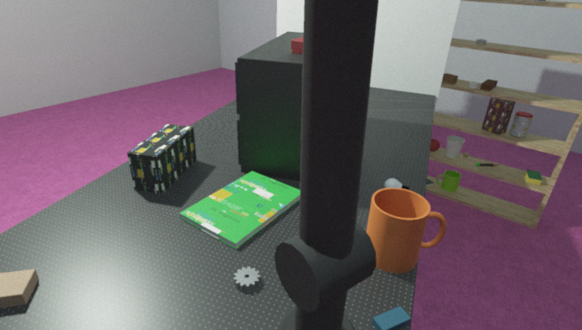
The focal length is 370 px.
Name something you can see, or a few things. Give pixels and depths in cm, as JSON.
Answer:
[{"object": "book", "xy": [241, 208], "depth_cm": 72.5}, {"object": "block", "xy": [392, 320], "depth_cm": 50.4}, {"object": "gear", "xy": [246, 278], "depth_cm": 56.3}, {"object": "box", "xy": [162, 158], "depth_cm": 76.3}]

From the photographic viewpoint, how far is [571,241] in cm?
172.8

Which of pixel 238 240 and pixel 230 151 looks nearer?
pixel 238 240

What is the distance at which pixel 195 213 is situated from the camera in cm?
70.5

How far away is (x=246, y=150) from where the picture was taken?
2.790 ft

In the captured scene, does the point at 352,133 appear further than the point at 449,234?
No

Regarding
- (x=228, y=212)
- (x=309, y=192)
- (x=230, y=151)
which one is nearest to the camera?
(x=309, y=192)

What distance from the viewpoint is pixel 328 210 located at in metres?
0.339

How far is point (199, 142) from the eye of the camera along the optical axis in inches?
40.23

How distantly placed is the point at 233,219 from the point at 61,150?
86.46 inches

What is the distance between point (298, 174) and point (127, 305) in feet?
1.459

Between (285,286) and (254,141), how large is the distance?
0.477 meters

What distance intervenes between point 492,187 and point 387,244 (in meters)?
1.882

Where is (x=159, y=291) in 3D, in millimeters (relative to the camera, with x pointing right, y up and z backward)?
(-198, -189, -550)

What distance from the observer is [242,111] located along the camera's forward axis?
0.808 meters

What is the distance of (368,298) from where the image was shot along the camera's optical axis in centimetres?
55.1

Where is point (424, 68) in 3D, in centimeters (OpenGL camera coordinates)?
(54.1, 39.0, -148.2)

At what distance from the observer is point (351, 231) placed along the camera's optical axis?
0.361 metres
